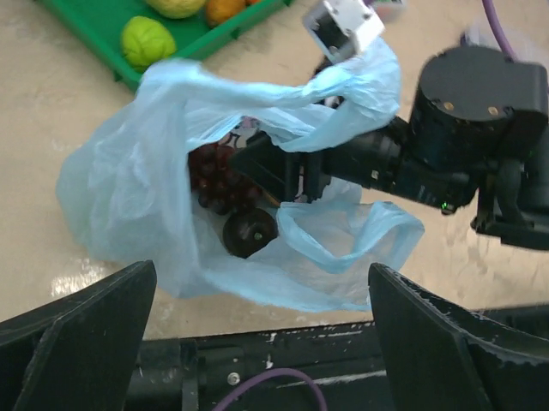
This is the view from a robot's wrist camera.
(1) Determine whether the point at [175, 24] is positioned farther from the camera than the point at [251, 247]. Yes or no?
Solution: yes
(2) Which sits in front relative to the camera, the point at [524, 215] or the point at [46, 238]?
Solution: point at [524, 215]
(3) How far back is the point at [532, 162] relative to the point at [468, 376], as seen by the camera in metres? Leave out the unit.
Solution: 0.171
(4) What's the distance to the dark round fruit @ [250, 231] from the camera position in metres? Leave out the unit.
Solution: 0.422
